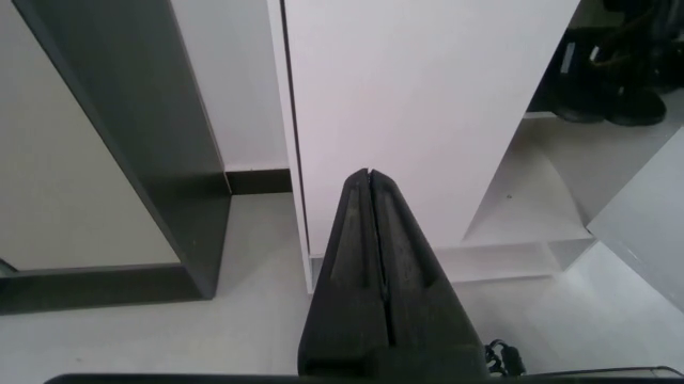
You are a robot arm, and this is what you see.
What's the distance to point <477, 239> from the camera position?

551 millimeters

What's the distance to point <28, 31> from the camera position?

260 millimeters

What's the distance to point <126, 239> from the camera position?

462 millimeters

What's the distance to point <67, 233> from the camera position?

440 millimeters

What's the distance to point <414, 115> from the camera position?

357 millimeters

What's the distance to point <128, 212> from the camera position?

423 millimeters

